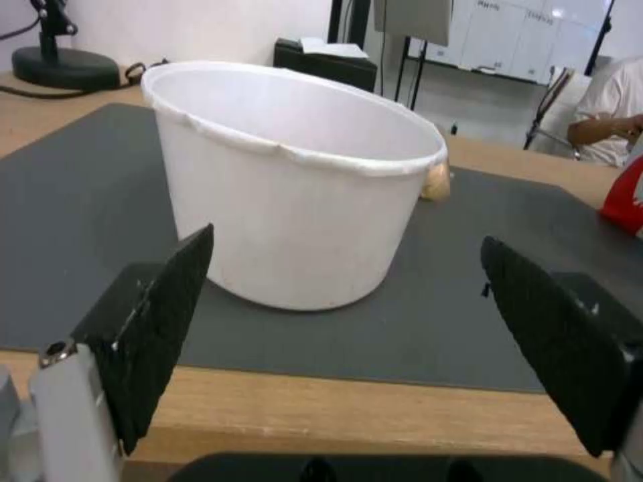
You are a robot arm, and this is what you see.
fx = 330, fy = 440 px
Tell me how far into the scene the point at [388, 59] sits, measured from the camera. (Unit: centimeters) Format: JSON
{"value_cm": 258.7}
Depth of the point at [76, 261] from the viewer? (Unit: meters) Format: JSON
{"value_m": 0.224}
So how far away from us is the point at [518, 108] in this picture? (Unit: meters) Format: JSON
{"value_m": 2.847}
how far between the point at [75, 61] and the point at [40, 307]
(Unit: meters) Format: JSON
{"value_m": 0.473}
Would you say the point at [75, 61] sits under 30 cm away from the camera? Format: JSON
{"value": false}
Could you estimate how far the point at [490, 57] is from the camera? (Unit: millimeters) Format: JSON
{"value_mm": 2524}
